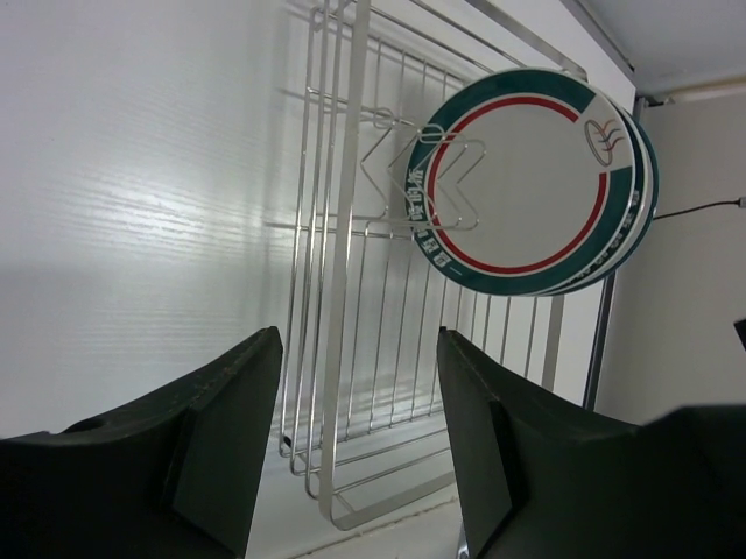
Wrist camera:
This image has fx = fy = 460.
<question>will need to grip the plate at (x=511, y=221), how wide is it
(in m) Roughly is fine.</question>
<answer>0.20 metres</answer>
